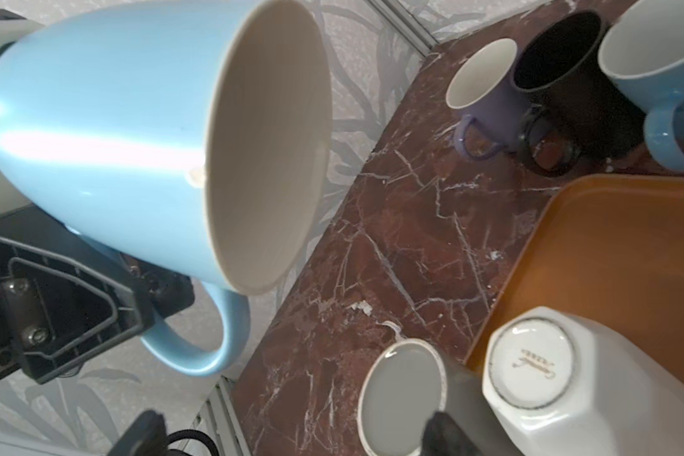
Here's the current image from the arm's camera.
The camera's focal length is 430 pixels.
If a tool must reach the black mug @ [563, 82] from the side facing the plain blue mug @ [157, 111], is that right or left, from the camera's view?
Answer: left
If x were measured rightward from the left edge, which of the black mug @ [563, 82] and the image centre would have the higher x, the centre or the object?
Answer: the object
